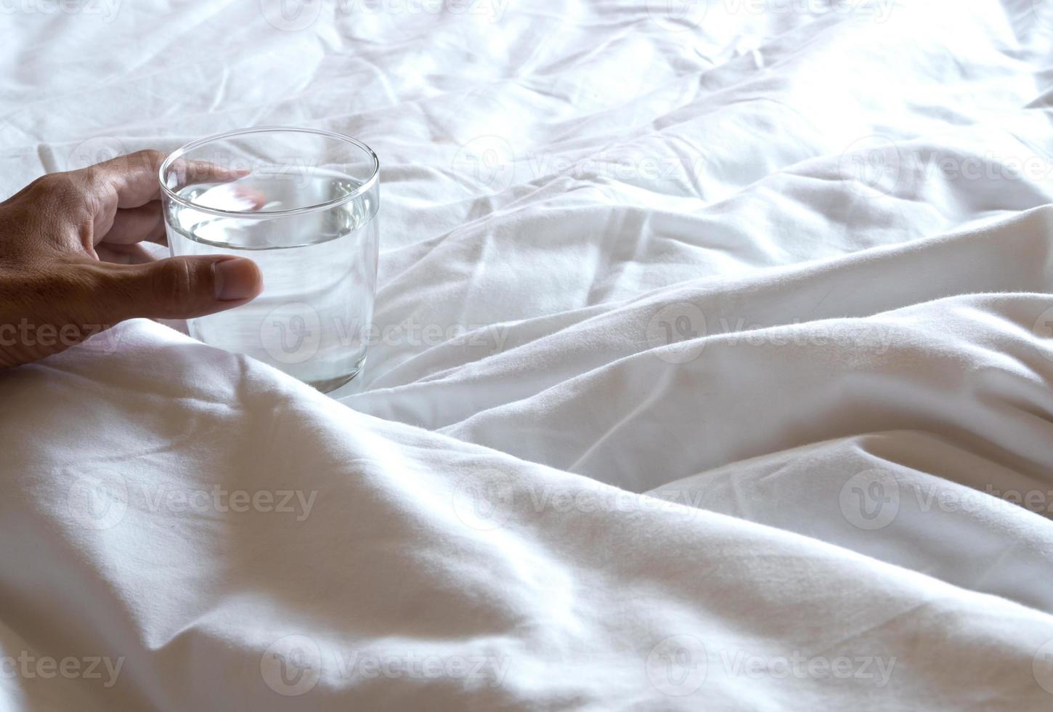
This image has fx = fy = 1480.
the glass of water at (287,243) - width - 3.2 inches.
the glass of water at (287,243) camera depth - 20.7 inches.
